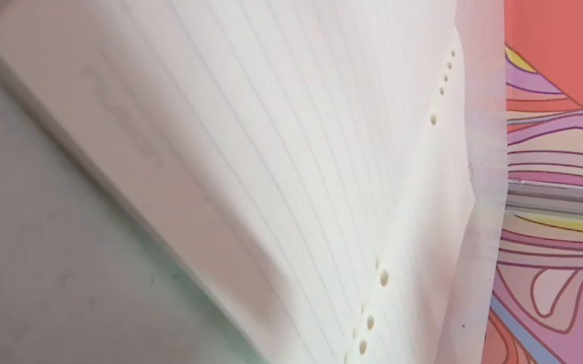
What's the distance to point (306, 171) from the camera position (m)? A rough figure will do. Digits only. 0.12
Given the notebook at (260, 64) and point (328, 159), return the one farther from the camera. point (328, 159)
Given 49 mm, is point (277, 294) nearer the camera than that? no
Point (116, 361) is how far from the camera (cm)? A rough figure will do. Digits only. 8
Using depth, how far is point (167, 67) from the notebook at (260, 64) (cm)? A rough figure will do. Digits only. 3
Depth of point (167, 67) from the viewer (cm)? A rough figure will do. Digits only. 8
